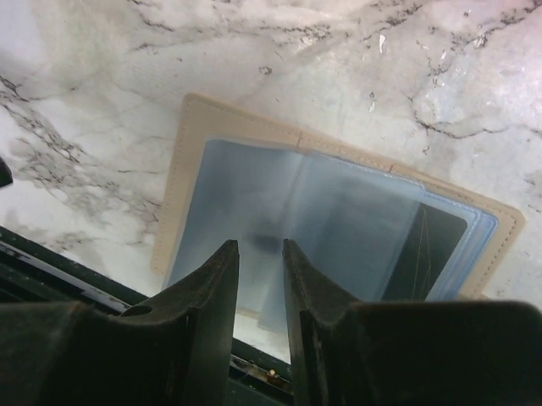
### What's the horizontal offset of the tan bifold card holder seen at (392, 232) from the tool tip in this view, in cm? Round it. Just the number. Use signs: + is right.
+6

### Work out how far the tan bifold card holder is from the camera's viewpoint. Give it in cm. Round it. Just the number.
15

